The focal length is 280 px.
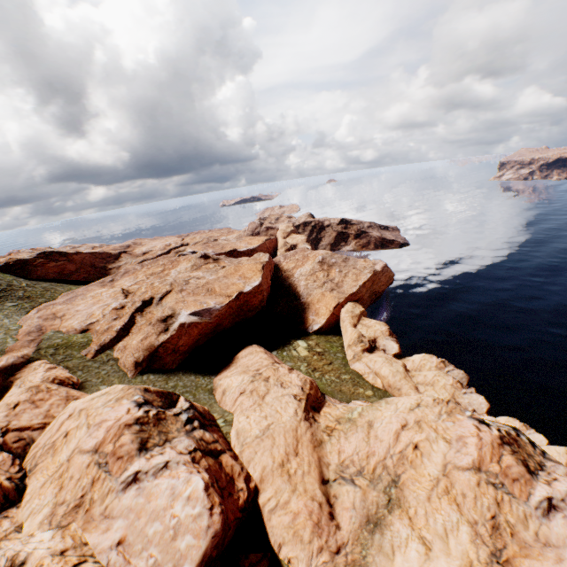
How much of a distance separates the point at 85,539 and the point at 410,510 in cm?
1947

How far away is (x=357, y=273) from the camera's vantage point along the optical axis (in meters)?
56.1

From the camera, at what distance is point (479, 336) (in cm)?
4422

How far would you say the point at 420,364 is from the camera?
38.2 metres

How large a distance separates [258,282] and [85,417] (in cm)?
3014

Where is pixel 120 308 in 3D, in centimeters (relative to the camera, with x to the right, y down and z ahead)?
(-2497, 386, 4331)

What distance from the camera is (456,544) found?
16391 millimetres

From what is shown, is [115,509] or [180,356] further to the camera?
[180,356]

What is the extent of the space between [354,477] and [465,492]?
702 centimetres

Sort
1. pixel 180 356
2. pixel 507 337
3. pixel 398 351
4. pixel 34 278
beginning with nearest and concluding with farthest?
pixel 180 356 < pixel 398 351 < pixel 507 337 < pixel 34 278

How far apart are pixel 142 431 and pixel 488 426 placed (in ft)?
81.7

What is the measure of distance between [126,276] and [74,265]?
54.0 feet

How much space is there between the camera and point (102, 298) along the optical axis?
4894 cm

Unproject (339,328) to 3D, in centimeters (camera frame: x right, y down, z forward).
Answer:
(999, 794, 5034)

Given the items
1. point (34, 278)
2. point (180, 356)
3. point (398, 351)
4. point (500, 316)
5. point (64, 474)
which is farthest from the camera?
point (34, 278)

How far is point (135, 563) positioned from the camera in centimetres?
1523

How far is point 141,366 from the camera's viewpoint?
112ft

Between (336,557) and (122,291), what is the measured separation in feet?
161

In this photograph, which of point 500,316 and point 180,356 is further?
point 500,316

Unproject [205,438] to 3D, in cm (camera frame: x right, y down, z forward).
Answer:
(-588, 1159, 2125)

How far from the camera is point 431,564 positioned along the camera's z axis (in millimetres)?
16016

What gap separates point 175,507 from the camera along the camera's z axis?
53.1 feet

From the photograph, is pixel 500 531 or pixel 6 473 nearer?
pixel 500 531
